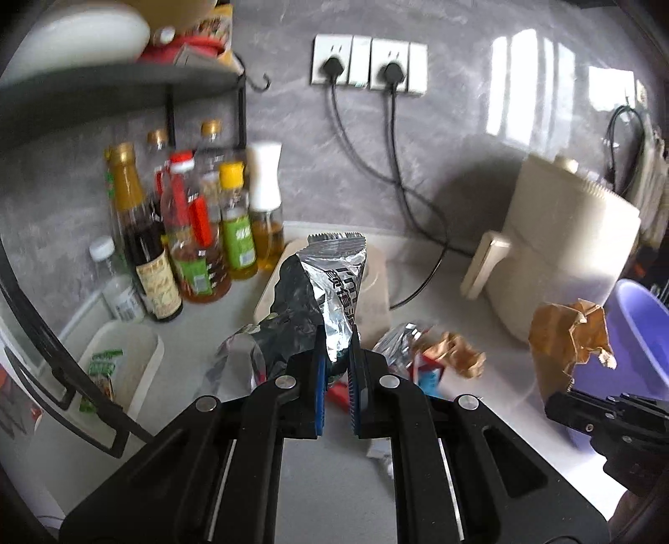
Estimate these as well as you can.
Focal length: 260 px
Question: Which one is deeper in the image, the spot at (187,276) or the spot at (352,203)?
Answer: spot at (352,203)

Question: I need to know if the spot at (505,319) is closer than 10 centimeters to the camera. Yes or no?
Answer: No.

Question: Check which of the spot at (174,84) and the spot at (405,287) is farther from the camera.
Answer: spot at (405,287)

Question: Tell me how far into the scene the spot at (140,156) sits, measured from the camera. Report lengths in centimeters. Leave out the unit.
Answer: 31.0

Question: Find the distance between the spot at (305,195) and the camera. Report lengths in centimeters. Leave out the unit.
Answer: 44.0

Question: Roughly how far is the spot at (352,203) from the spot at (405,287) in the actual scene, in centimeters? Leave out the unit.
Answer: 17.1

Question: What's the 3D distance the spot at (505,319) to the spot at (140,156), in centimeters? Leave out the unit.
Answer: 64.4

